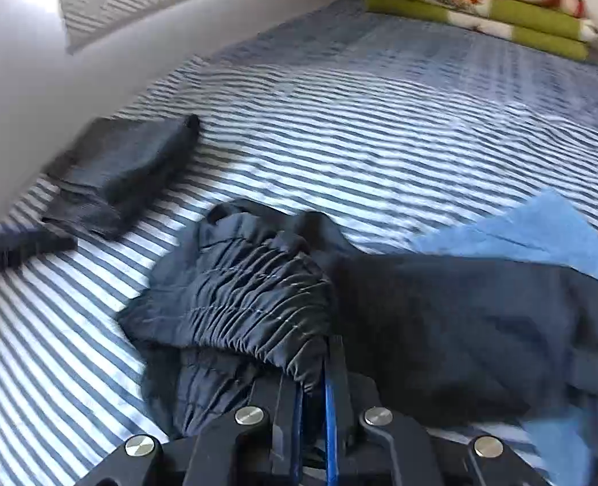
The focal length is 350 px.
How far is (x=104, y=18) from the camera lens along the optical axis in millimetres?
556

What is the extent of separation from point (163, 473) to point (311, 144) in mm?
501

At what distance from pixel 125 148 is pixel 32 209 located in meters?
0.257

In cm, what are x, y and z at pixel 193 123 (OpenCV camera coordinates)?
(-15.7, -17.7, 48.5)

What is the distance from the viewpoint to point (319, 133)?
0.537 meters

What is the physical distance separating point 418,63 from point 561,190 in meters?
0.507

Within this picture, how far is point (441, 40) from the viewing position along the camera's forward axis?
0.886 meters

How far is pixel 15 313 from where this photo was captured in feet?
1.205

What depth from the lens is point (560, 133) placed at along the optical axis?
489 millimetres

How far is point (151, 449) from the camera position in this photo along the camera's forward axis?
0.062 meters

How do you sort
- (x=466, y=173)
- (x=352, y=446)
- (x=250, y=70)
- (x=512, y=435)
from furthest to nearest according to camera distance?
1. (x=250, y=70)
2. (x=466, y=173)
3. (x=512, y=435)
4. (x=352, y=446)

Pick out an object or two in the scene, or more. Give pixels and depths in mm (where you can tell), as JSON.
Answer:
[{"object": "navy pants", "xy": [456, 316]}, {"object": "light blue garment", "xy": [542, 230], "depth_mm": 342}]

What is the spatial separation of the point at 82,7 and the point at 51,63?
13.2cm

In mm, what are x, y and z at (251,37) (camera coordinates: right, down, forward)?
(-161, -684, 1018)

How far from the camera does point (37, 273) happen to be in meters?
0.412

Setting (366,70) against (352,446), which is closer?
(352,446)

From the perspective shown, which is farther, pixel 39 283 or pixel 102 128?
pixel 102 128

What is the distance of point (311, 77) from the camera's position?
705 millimetres
